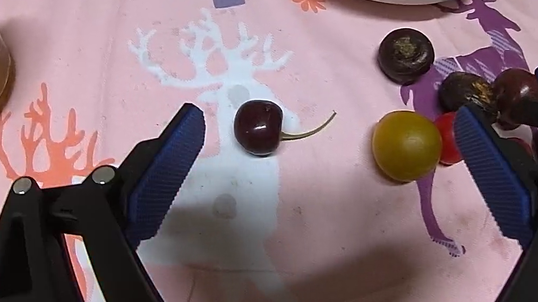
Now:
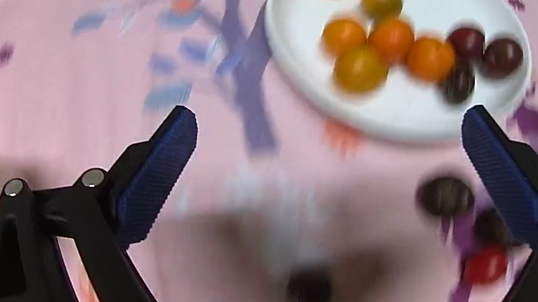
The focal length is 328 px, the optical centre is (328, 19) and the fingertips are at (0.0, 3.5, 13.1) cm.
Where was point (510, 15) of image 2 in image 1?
out of view
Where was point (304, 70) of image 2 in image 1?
out of view
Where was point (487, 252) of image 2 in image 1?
[445, 122]
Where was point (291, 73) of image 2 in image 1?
out of view
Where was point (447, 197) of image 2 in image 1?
[404, 47]
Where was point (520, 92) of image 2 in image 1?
out of view
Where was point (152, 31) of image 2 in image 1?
out of view
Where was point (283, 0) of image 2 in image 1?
out of view
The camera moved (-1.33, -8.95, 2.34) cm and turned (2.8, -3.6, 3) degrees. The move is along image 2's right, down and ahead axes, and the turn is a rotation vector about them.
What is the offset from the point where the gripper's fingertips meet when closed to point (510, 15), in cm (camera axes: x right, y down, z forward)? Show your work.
In image 1: out of view, so can't triangulate
Depth: about 31.2 cm
Right of the camera: about 19.5 cm
Down from the camera: about -0.4 cm
Offset = (right, down, depth) - fingertips = (19.5, -0.4, 31.2) - (0.0, 3.5, 13.1) = (19.5, -3.9, 18.1) cm
Between the fingers? no
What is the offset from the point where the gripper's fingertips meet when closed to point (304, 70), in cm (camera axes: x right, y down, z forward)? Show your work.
In image 1: out of view, so can't triangulate
Depth: about 25.3 cm
Right of the camera = (x - centre x) * depth / focal length = (304 - 328) * 25.3 / 328 = -1.9 cm
Down from the camera = (y - centre y) * depth / focal length = (70 - 19) * 25.3 / 328 = 3.9 cm
Offset = (right, down, depth) - fingertips = (-1.9, 3.9, 25.3) - (0.0, 3.5, 13.1) = (-1.9, 0.4, 12.2) cm
Between the fingers? no
